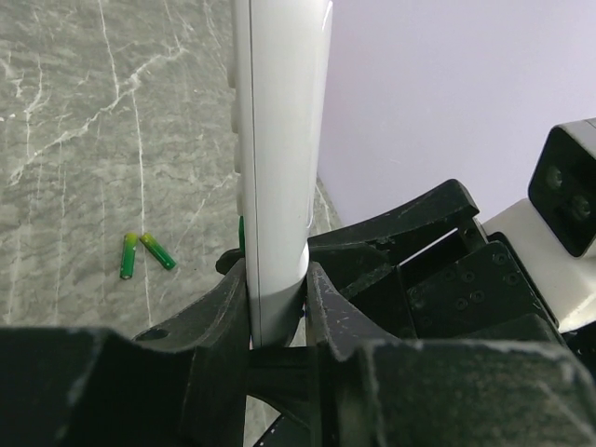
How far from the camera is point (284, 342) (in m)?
0.143

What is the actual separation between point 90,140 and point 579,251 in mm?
395

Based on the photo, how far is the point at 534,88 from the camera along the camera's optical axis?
0.585 meters

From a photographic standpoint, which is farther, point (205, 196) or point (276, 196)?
point (205, 196)

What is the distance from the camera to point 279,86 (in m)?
0.075

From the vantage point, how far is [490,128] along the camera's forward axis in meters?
0.625

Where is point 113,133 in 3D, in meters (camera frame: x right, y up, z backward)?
(-0.194, 0.098, -0.383)

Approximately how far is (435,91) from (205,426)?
70.9 cm

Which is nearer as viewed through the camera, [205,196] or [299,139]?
[299,139]

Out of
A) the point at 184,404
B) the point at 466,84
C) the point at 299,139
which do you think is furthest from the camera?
the point at 466,84

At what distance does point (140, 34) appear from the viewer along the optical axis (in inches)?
19.04

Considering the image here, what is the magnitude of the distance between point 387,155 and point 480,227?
580mm

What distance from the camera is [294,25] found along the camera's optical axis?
70 millimetres

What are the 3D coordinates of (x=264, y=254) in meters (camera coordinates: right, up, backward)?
(-0.009, -0.008, -0.104)

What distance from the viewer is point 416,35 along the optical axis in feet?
2.157

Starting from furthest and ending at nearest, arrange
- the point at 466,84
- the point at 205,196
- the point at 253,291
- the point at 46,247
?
the point at 466,84, the point at 205,196, the point at 46,247, the point at 253,291

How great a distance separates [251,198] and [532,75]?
2.205ft

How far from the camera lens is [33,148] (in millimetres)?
311

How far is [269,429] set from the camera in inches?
15.15

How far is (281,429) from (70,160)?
0.348m

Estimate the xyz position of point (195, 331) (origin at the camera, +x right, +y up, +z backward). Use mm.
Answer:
(-22, -23, -78)

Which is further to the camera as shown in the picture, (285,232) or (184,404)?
(285,232)

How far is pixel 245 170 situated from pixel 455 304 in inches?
4.11
